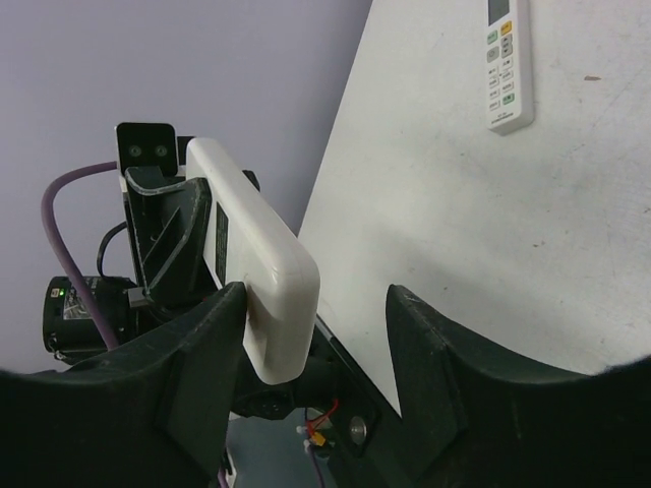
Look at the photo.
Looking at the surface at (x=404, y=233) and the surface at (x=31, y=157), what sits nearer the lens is the surface at (x=404, y=233).
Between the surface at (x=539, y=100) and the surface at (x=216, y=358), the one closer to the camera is the surface at (x=216, y=358).
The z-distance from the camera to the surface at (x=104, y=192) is 0.618 m.
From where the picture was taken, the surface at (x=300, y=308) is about 0.127 m away.
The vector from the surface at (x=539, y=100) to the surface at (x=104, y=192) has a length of 0.596 m.
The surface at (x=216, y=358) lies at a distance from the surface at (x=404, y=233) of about 0.370 m.
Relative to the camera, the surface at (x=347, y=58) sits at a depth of 0.663 m.
